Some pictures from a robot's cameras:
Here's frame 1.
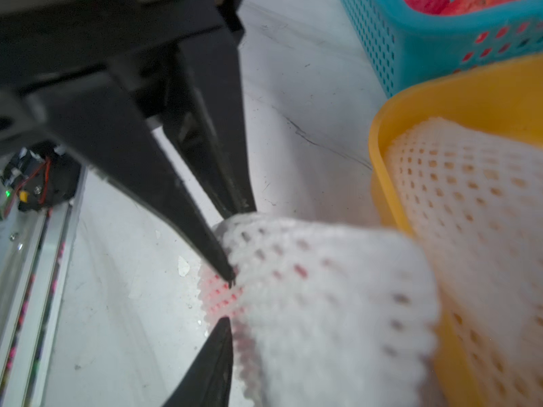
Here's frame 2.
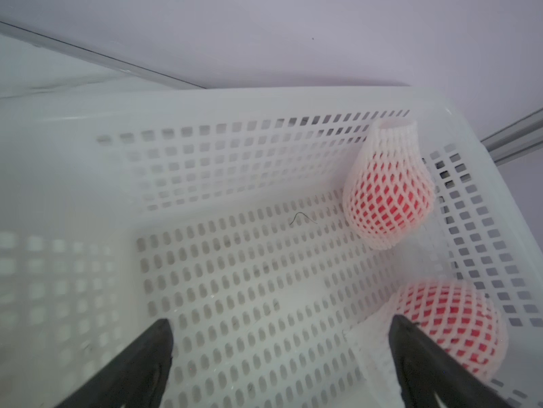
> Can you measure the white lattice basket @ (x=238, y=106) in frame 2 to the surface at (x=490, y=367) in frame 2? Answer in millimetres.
~245mm
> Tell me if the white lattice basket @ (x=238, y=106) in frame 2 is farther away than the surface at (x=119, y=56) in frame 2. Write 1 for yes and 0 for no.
0
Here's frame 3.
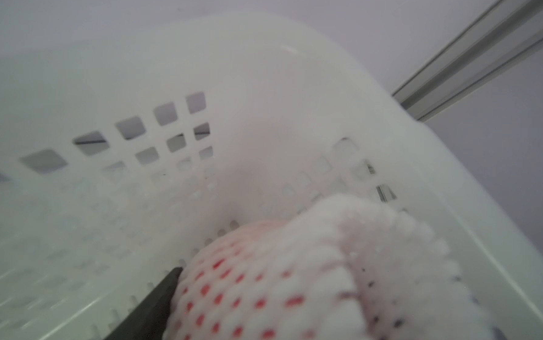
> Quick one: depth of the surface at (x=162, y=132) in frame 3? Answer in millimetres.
The depth is 69mm.
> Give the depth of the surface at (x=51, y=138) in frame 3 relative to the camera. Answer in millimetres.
The depth is 51mm.
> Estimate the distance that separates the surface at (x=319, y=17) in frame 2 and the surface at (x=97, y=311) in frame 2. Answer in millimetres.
approx 264mm
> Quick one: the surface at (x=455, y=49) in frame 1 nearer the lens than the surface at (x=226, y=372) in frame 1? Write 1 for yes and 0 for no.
0
